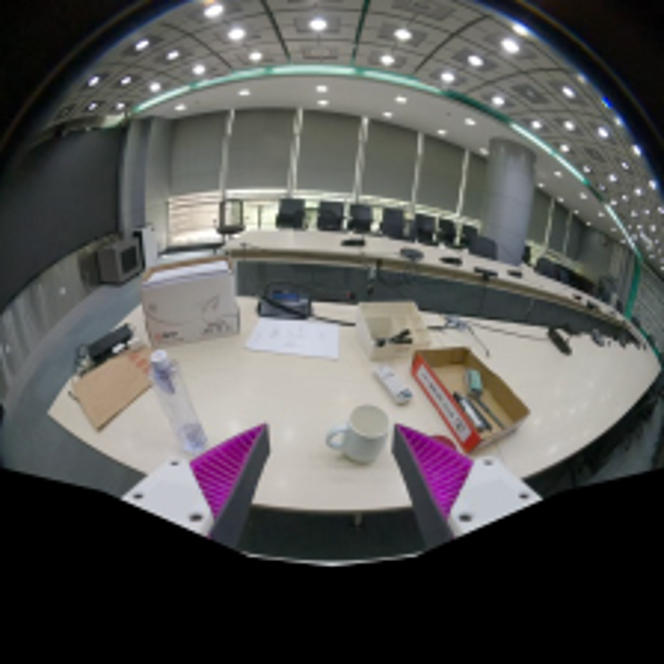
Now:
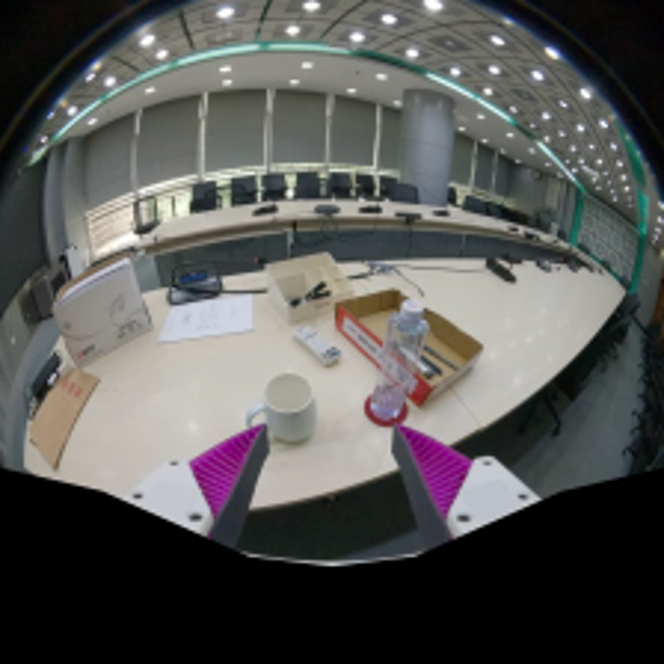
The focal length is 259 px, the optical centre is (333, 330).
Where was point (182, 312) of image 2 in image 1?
[271, 326]
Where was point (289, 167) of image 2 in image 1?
[376, 200]
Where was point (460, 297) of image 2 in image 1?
[520, 363]
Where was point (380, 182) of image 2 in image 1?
[461, 230]
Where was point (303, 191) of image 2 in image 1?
[388, 227]
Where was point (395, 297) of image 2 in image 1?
[465, 355]
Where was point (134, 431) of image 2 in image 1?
[209, 421]
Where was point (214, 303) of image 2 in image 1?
[303, 325]
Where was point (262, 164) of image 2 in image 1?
[351, 192]
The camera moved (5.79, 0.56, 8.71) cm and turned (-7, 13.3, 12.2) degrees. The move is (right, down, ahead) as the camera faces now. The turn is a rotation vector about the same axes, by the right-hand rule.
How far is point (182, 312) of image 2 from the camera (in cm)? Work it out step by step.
In image 1: (271, 326)
Lens distortion: too large to triangulate
Depth by eye ≈ 73.3 cm
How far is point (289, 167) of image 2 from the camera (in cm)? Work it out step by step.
In image 1: (376, 200)
Lens distortion: too large to triangulate
Depth by eye ≈ 456.1 cm
